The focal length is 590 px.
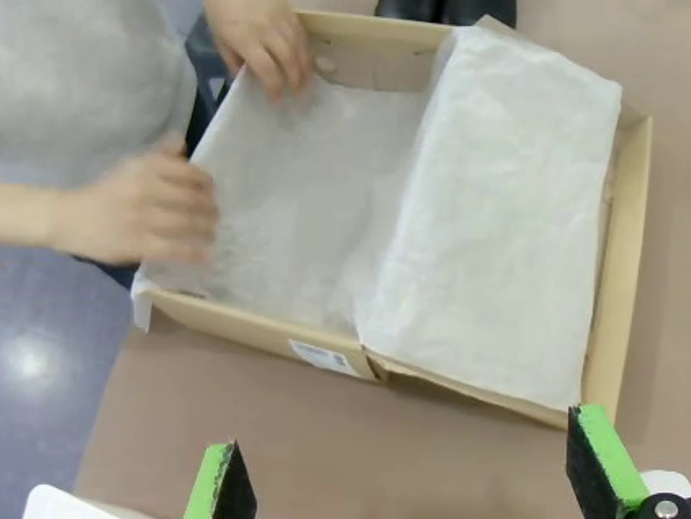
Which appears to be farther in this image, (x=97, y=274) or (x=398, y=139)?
(x=97, y=274)

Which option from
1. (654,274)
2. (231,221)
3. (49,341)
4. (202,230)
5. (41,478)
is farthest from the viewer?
(49,341)

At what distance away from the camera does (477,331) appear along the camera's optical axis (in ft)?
1.55

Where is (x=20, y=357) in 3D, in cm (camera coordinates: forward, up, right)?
(172.3, -31.2, -106.7)

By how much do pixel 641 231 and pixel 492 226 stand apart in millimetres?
151

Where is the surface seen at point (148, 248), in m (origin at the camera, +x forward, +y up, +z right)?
(0.473, 0.010, -0.164)

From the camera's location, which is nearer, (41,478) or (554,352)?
(554,352)

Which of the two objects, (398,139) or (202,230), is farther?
(398,139)

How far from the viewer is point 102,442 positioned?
1.867 ft

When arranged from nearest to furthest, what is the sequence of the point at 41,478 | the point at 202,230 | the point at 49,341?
the point at 202,230, the point at 41,478, the point at 49,341

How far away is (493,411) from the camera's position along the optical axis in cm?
51.7

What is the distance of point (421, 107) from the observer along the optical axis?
0.66m

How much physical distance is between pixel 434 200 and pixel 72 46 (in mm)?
423

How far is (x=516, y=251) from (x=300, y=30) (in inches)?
12.54

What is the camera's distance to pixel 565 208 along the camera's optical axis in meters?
0.53

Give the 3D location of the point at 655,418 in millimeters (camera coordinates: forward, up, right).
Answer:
(483, -149, 285)

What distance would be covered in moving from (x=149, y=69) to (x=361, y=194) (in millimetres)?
316

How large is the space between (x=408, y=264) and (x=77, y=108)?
16.49 inches

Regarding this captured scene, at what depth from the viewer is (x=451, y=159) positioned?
50.9 centimetres

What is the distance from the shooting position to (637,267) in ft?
1.63

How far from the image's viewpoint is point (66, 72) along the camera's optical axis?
57.9cm

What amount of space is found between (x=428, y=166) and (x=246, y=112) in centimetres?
21.4

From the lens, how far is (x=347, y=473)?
0.52 m
